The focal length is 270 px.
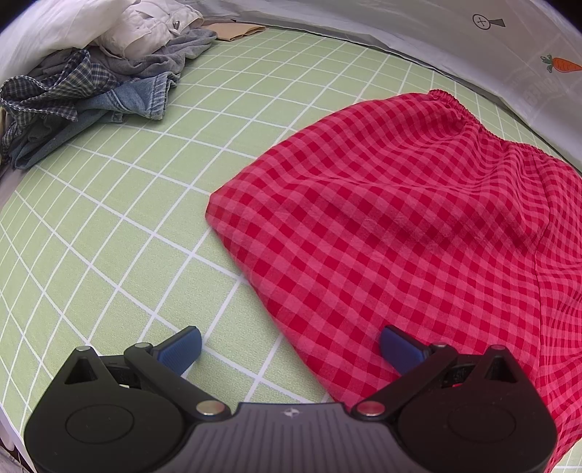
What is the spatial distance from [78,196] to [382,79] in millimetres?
360

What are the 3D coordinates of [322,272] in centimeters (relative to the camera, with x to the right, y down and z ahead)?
(1.8, 0.6, 14.6)

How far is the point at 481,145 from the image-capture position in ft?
0.67

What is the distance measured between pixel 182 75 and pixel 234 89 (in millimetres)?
102

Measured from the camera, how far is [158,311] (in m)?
0.15

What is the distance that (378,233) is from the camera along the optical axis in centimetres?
15.8

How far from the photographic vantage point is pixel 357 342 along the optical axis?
0.434 feet

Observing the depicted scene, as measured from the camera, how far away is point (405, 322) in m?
0.14

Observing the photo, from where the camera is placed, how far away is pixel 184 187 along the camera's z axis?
0.613 feet

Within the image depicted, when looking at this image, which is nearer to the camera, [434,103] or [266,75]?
[434,103]

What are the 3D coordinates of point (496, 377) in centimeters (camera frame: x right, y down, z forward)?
(7.6, 4.2, 7.1)

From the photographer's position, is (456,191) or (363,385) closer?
(363,385)

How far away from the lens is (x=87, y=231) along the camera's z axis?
17.2 centimetres

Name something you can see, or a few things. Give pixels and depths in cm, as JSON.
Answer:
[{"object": "matt green mat", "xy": [109, 226], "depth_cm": 17.4}]

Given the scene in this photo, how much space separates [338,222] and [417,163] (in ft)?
0.32

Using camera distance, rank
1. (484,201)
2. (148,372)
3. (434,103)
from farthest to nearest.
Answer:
(434,103), (484,201), (148,372)

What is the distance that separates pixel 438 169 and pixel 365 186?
0.09 m

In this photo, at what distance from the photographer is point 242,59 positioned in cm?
28.7
